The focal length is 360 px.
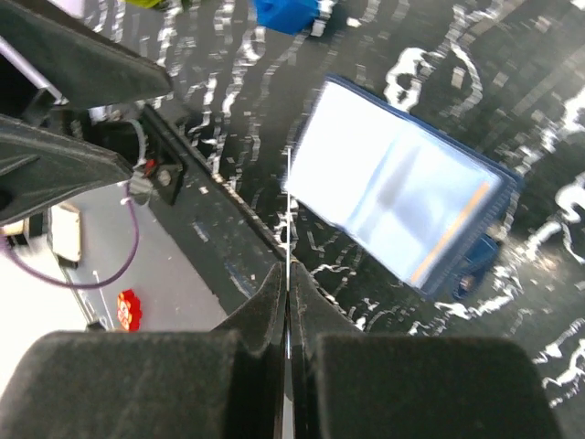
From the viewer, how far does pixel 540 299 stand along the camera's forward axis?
0.21m

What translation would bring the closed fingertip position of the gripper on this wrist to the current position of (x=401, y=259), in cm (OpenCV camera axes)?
(8.0, 0.6, 11.0)

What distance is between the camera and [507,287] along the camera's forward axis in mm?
226

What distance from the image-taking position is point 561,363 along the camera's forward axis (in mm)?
213

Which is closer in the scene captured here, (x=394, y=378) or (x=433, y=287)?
(x=394, y=378)

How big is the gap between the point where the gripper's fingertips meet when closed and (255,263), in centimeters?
24.3

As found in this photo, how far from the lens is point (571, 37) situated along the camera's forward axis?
0.19 metres

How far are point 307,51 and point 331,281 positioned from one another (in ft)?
0.65

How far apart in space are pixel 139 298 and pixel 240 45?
44.4 cm

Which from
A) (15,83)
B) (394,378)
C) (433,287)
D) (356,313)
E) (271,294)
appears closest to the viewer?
(394,378)

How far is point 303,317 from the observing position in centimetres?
8.8

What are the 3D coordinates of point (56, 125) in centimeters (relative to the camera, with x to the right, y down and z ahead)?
(-25.0, -10.3, 37.5)

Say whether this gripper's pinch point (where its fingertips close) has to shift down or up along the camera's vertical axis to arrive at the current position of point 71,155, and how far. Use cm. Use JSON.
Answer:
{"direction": "up", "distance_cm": 4.7}

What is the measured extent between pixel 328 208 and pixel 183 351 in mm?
261

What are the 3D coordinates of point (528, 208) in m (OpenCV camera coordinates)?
(0.140, -0.008, 0.211)

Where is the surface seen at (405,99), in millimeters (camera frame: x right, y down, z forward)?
(78, -86, 249)

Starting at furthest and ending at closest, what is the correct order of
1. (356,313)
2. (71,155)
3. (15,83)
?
(356,313) > (15,83) > (71,155)

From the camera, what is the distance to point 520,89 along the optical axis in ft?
0.67

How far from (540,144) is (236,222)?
0.28 metres

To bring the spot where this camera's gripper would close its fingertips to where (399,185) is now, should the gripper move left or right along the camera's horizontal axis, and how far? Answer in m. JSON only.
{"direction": "right", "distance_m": 0.076}

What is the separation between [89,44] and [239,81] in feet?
0.65

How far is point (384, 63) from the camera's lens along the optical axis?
0.836 ft

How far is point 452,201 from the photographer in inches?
9.06

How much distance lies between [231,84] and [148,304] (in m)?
0.39

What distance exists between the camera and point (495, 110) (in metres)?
0.21

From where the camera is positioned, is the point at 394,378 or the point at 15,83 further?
the point at 15,83

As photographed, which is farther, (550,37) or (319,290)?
(319,290)
